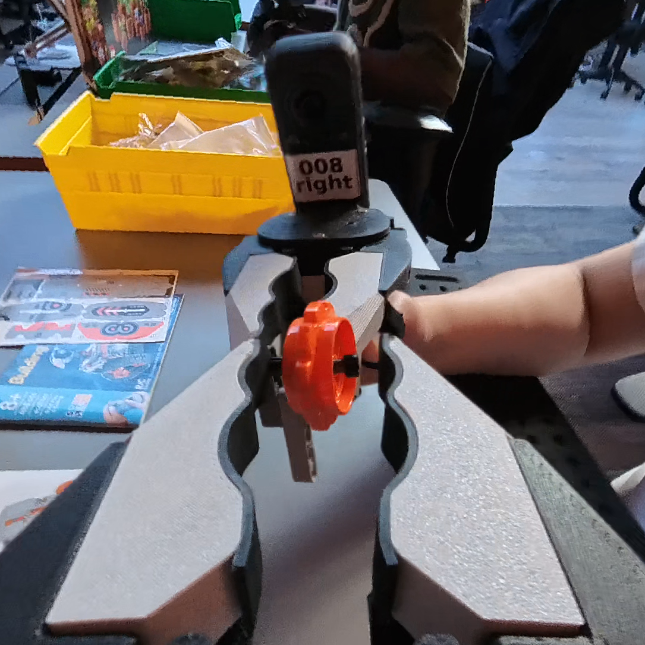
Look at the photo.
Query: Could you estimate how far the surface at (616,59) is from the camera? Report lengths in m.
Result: 4.867 meters
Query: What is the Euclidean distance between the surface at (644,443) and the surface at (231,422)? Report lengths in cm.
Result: 159.3 centimeters
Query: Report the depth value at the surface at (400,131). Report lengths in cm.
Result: 103.6 centimeters
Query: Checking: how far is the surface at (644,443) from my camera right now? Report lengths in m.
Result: 1.333 meters
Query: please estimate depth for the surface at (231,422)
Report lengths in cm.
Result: 9.7 centimeters
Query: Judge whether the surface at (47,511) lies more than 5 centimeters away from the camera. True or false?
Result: true
